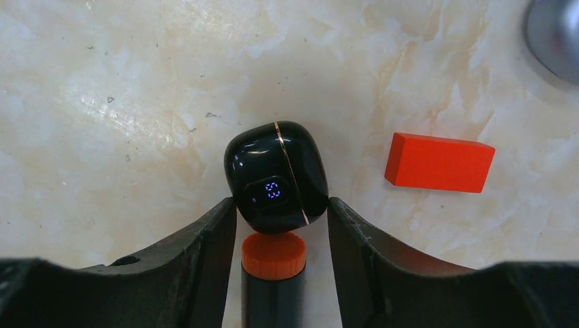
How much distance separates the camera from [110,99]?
136mm

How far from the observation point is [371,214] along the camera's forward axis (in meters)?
0.17

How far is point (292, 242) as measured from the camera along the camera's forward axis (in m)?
0.15

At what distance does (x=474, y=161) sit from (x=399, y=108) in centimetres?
4.7

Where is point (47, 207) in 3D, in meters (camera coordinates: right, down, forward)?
(-0.124, 0.021, 0.149)

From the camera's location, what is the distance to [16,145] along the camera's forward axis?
0.454 feet

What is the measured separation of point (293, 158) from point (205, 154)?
0.161 ft

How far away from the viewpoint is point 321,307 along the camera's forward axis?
185 mm

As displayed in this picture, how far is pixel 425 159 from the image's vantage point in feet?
0.48

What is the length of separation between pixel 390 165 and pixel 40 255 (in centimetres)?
19.3

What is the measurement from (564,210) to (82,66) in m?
0.28

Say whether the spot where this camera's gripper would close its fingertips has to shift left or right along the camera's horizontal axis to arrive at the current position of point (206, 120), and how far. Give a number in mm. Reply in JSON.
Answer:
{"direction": "left", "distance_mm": 36}

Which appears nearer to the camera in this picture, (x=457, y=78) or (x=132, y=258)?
(x=132, y=258)

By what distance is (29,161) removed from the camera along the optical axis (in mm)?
141

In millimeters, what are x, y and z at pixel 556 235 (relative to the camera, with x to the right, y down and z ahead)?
(170, 44, 186)

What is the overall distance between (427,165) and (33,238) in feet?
0.68

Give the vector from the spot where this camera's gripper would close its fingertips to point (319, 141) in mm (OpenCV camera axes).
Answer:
(19, -33, 3)

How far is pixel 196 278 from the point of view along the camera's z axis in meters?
0.09

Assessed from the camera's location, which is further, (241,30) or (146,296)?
(241,30)

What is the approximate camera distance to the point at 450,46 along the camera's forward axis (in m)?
0.14

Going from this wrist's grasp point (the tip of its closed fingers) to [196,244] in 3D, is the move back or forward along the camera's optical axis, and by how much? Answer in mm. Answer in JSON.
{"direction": "back", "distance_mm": 59}

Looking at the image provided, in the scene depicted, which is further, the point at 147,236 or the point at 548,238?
the point at 548,238

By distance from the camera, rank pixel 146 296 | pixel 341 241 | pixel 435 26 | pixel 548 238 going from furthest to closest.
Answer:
pixel 548 238 → pixel 435 26 → pixel 341 241 → pixel 146 296

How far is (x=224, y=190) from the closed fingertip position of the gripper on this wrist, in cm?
3.2

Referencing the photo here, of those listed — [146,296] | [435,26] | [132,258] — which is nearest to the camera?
[146,296]

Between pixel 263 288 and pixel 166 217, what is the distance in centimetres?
6.4

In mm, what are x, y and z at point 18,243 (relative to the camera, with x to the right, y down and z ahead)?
(-142, 41, 153)
